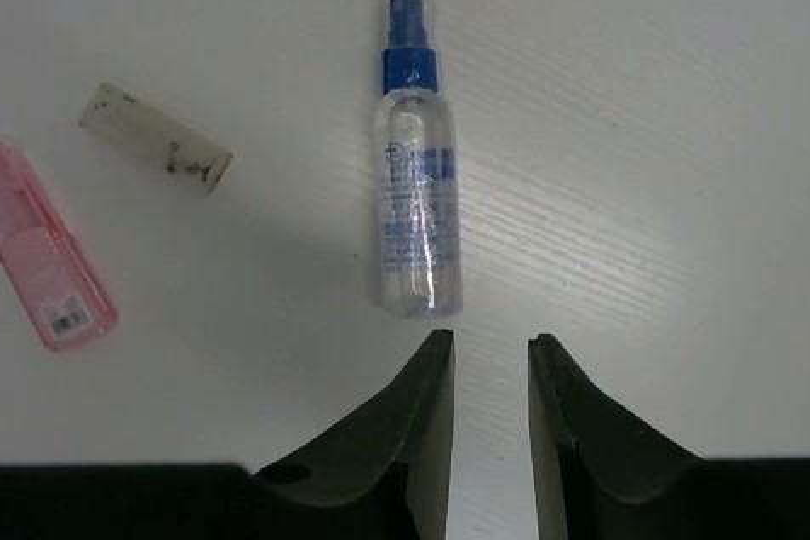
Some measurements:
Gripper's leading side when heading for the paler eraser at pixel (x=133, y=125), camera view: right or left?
left
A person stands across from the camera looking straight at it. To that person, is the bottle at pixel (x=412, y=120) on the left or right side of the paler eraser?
left
